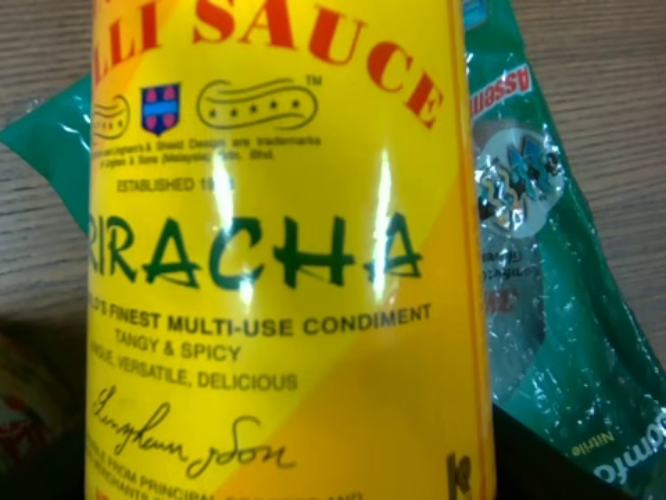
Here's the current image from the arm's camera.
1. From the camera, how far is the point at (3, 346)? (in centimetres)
It's roughly 10.8 centimetres from the lens.
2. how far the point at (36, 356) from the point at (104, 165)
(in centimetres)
Straight line: 8.5 centimetres.
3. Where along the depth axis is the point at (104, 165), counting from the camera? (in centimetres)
Somewhere near 6.0 centimetres.
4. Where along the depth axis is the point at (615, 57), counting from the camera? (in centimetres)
I'd say 16.8 centimetres.
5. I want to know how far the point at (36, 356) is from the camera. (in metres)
It's 0.116 metres away.
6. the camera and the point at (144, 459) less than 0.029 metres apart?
No.
